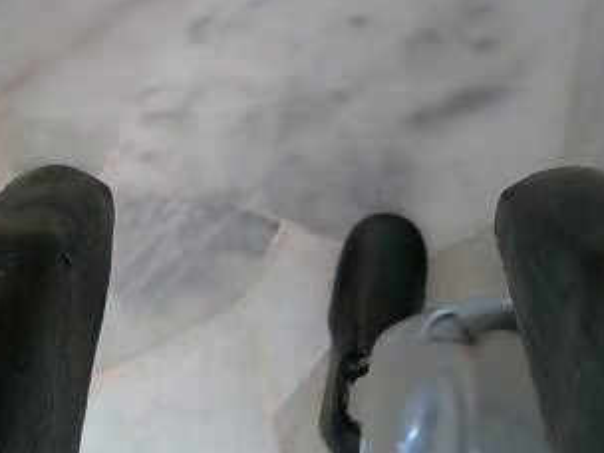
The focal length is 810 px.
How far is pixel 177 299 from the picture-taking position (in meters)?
0.654

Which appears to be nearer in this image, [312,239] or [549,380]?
[549,380]

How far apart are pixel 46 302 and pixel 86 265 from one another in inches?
0.64

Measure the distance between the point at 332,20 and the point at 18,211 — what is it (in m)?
0.587

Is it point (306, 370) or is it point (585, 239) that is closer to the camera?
point (585, 239)

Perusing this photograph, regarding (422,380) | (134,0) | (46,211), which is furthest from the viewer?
(134,0)

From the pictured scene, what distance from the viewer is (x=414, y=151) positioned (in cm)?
64.8

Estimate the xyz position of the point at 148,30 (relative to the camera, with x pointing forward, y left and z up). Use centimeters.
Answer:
(64.1, 12.6, 15.9)

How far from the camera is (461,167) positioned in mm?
649

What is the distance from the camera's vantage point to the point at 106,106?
646 mm

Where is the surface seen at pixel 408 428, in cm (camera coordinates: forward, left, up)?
(31.3, -3.9, -7.5)

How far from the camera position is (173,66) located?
0.643 metres

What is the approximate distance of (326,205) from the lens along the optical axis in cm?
65.1

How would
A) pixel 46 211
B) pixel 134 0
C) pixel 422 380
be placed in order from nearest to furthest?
pixel 46 211 < pixel 422 380 < pixel 134 0

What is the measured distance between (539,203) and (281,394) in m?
0.582

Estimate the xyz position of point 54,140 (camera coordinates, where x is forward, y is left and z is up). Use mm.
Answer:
(648, 204, 70)

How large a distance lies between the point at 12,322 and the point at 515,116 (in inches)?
24.42

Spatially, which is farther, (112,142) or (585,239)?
(112,142)

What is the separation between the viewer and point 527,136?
0.648m

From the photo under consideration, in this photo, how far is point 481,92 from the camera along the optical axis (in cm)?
64.5

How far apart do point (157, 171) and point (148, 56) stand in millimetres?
94

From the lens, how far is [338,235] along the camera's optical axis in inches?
25.68

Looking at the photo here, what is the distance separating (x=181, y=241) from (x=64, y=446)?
58.0cm
